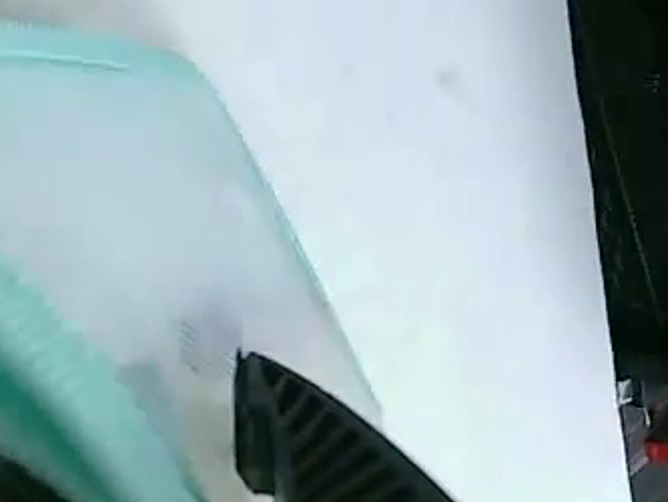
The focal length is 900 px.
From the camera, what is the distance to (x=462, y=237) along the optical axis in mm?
422

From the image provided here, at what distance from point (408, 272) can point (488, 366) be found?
6.6cm

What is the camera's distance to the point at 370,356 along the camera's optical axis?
377 mm

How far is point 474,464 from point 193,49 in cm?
22.1

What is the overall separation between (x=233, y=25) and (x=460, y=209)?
0.457 ft

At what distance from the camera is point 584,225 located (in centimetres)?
48.6

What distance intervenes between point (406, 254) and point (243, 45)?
11.4 cm

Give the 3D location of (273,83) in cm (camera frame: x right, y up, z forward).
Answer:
(-2.4, 6.6, 35.9)

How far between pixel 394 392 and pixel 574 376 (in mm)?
128

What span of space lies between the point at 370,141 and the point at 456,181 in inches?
2.17

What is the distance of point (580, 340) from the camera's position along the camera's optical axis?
0.474m

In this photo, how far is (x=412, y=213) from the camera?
1.319ft

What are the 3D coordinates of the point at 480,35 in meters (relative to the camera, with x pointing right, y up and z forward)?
(0.070, 0.103, 0.445)

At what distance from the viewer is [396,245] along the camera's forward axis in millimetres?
393

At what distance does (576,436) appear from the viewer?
464 mm

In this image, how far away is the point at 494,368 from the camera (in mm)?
428

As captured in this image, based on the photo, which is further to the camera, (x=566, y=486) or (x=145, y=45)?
(x=566, y=486)

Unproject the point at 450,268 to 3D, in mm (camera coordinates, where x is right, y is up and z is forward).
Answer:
(52, -8, 415)

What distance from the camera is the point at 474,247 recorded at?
42.7 centimetres
